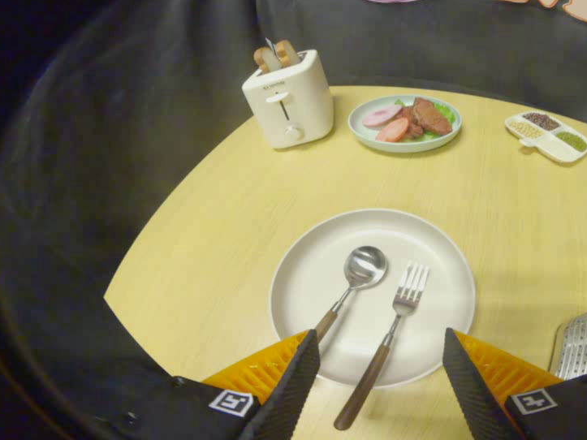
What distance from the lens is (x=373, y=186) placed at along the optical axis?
0.354 meters

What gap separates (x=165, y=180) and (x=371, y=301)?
743 mm

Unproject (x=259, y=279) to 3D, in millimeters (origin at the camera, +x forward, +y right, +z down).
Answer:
(323, -45, 82)

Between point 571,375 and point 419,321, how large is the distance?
167mm

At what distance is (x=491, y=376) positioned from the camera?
6.6 cm

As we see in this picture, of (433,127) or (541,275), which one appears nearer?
(541,275)

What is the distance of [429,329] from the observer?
0.200 m

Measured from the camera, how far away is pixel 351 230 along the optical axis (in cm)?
29.5

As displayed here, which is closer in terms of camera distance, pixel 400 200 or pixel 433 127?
pixel 400 200

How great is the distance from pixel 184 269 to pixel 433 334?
1.171 feet

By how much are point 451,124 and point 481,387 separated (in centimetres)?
46.2

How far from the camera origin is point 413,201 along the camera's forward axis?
12.26 inches

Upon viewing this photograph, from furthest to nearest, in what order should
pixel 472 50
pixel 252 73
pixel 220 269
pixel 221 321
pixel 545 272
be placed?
pixel 252 73
pixel 472 50
pixel 220 269
pixel 221 321
pixel 545 272

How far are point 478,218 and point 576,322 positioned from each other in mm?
184

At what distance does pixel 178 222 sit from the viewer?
47.2 cm

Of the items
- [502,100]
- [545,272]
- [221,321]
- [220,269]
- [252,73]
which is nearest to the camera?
[545,272]

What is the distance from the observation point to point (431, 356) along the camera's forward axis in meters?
0.176

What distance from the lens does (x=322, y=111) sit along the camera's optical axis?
43.6 centimetres

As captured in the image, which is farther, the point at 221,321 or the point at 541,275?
the point at 221,321

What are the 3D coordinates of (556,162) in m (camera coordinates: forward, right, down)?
(0.258, 0.398, -0.121)

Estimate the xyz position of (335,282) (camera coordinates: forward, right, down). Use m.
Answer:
(0.270, 0.042, 0.076)

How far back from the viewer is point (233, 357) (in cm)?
26.7

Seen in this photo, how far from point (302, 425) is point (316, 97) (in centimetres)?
51.7
